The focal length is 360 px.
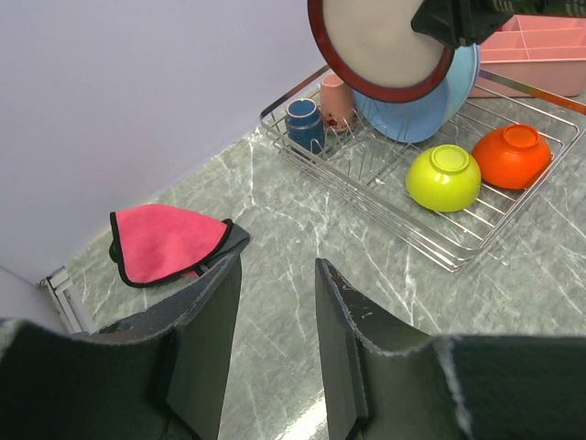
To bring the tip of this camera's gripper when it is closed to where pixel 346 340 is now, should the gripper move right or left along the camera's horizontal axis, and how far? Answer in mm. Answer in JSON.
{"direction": "right", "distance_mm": 16}

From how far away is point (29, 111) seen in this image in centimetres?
47.8

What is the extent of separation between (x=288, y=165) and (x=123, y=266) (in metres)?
0.334

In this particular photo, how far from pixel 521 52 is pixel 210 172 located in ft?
2.054

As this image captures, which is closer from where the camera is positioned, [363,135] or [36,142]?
[36,142]

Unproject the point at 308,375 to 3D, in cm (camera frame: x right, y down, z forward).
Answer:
(2.1, 20.0, 46.6)

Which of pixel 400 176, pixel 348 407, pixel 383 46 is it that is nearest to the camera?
pixel 348 407

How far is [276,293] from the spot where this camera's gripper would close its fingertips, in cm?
39.8

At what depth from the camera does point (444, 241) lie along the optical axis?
0.534 meters

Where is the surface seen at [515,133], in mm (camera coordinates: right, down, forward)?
(333, -133, 529)

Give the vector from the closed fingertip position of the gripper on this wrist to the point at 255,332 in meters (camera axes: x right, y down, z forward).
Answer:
(-0.045, 0.139, 0.360)

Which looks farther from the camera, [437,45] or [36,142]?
[36,142]

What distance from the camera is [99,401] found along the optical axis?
0.049 m

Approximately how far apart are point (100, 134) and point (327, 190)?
1.241 ft

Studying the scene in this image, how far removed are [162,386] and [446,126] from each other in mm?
714

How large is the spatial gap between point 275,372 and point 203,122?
0.454 metres

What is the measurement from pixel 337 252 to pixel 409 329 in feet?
1.588

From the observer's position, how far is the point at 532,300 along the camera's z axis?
473 millimetres

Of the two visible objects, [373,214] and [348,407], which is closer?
[348,407]

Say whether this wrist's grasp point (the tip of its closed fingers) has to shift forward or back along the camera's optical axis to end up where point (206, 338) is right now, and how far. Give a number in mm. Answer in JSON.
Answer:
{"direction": "back", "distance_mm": 57}

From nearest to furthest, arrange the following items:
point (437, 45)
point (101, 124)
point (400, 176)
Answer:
point (437, 45) → point (101, 124) → point (400, 176)

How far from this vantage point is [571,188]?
1.824ft

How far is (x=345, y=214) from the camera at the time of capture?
0.596 m

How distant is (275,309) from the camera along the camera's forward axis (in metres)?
0.524

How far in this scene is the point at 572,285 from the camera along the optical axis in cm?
47.5

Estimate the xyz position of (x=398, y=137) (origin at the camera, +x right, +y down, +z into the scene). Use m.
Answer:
(0.191, -0.152, 0.639)

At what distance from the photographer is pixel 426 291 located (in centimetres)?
50.4
